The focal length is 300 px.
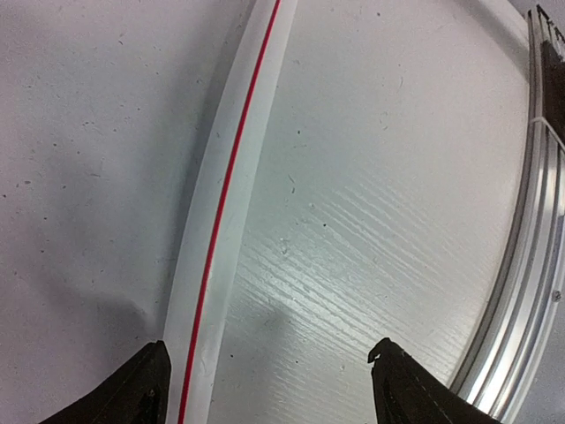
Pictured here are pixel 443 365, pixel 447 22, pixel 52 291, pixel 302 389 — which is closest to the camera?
pixel 52 291

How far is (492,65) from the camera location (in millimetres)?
235

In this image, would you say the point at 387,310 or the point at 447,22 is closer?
the point at 387,310

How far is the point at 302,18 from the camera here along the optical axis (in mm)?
179

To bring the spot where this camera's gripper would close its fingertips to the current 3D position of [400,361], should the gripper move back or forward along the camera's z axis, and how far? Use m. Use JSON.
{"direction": "back", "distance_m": 0.017}

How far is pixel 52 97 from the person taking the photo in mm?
131

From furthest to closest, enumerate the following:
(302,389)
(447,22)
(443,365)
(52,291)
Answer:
(447,22) > (443,365) > (302,389) > (52,291)

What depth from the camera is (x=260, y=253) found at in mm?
145

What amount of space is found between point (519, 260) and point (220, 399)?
0.776 ft

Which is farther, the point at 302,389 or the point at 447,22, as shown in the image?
the point at 447,22

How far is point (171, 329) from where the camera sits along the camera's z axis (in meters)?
0.128

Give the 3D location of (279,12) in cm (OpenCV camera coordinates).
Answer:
(0.3, -13.1, 17.5)

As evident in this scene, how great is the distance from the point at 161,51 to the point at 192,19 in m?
0.031

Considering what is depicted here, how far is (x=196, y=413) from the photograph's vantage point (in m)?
0.123

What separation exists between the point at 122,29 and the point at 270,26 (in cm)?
9.5

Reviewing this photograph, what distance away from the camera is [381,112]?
0.588 feet

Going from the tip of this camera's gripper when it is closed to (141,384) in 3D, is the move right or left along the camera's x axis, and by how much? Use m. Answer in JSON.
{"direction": "left", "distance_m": 0.039}

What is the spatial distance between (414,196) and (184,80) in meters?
0.152

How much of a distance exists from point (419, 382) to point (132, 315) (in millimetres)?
122

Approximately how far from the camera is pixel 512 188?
20.6cm

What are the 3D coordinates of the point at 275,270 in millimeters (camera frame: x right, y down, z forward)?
(0, 32, 146)

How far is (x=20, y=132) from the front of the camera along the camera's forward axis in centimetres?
12.3

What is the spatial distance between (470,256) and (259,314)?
0.152 meters

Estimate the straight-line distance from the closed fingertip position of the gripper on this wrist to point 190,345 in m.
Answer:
0.056

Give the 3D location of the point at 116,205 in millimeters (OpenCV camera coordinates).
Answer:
(-76, -1, 132)

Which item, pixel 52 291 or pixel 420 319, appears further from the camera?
pixel 420 319

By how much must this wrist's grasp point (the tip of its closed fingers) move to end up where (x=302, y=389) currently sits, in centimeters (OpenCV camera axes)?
(1.4, 4.4, 4.4)
